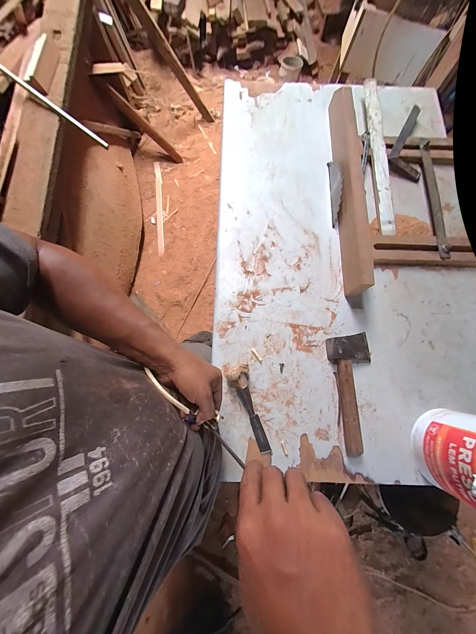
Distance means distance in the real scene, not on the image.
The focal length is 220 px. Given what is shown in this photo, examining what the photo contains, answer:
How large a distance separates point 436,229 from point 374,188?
203 millimetres

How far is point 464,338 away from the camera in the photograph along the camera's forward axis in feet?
1.827

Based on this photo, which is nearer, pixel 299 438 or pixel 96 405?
pixel 96 405

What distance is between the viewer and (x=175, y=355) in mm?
327

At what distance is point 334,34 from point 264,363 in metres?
2.487

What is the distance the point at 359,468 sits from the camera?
505mm

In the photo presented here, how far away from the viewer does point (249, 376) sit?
0.551 meters

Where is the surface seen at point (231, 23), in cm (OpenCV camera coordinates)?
(-4.6, -201.9, 152.0)

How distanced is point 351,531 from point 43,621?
1.443m

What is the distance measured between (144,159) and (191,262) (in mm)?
890

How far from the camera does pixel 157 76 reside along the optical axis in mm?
1791

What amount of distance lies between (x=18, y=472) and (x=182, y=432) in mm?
193

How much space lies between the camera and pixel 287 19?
4.837 ft

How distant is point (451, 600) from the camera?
0.995 m

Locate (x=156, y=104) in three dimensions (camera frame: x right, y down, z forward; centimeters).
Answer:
(-67.4, -175.8, 183.4)

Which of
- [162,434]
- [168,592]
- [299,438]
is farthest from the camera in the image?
[168,592]

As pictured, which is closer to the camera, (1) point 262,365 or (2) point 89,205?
(1) point 262,365

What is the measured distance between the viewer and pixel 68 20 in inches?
34.61

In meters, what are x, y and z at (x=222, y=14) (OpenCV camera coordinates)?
(-0.103, -1.971, 1.443)

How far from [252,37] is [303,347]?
227.9 centimetres

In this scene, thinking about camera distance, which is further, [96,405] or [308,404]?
[308,404]

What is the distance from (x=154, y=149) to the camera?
1608mm

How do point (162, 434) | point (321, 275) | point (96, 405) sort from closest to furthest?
point (96, 405)
point (162, 434)
point (321, 275)
